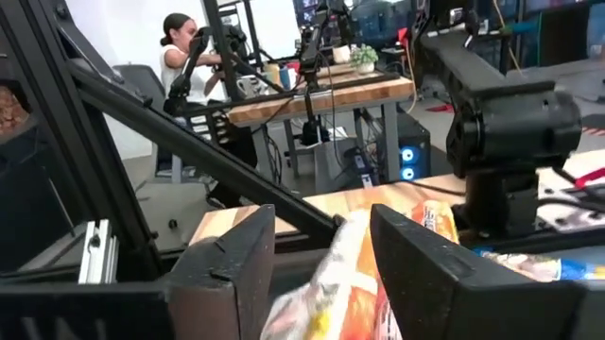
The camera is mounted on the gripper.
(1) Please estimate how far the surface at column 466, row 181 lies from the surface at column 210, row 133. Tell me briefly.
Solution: Close to 1.24 m.
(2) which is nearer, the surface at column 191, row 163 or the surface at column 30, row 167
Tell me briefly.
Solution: That would be the surface at column 191, row 163.
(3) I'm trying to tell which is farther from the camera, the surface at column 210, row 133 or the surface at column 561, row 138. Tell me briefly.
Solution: The farther one is the surface at column 210, row 133.
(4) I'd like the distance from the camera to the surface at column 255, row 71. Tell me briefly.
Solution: Roughly 1.36 m from the viewpoint.
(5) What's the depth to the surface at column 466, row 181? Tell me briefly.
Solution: That's 0.30 m.
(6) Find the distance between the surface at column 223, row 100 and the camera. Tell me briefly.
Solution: Estimated at 1.43 m.
